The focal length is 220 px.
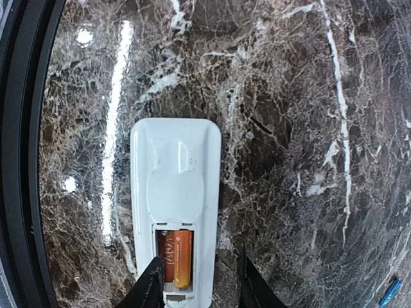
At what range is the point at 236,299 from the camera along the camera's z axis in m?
0.146

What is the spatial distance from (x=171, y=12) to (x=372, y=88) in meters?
0.163

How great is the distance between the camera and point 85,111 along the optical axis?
0.122 metres

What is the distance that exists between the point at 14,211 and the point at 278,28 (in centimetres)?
23.5

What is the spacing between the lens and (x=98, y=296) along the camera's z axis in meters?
0.137

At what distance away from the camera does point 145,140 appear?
4.30 inches

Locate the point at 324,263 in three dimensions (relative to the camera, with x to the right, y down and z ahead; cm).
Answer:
(10.5, 9.3, 15.0)

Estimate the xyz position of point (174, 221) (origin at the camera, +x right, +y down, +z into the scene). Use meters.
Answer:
(-0.013, 0.036, 0.113)

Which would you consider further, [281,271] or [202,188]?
[281,271]

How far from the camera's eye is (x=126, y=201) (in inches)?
5.13

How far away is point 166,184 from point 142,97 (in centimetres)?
5.4

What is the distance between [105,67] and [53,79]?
3.9cm

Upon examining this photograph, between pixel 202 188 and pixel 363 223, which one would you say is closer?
pixel 202 188

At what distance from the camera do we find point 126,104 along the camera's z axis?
4.87 inches

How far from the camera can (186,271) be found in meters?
0.119

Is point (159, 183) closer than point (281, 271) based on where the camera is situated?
Yes

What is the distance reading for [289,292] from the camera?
150 millimetres
